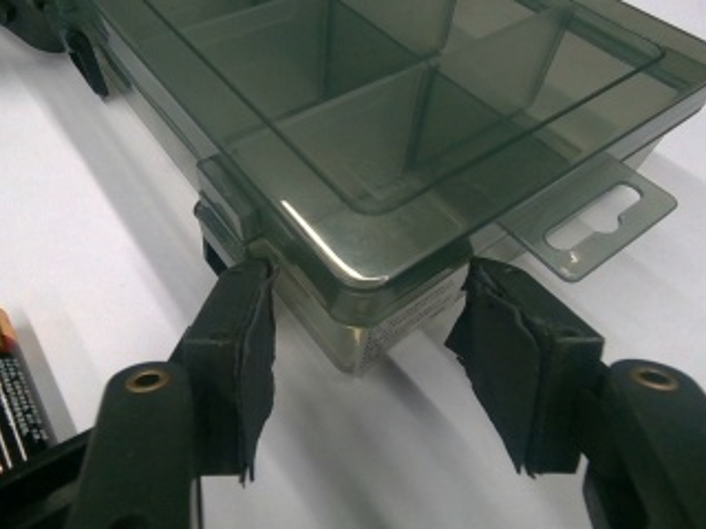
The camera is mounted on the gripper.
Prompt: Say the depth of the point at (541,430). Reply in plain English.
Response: I'd say 0.071 meters.

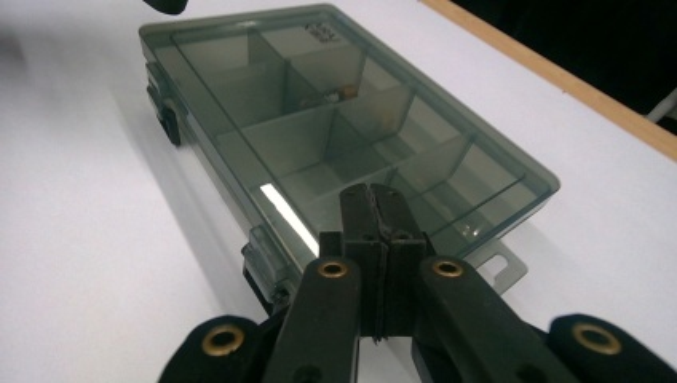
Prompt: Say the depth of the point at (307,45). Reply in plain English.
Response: I'd say 0.244 meters.

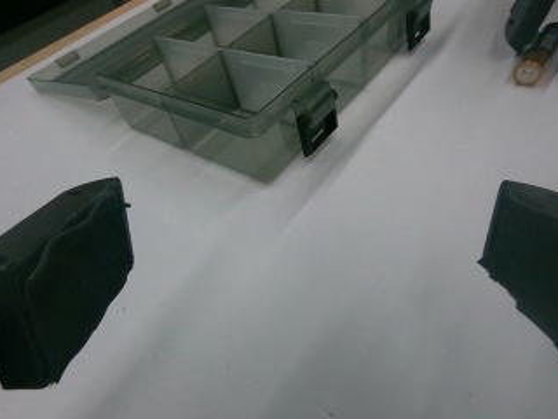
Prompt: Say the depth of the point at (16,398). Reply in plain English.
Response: I'd say 0.138 meters.

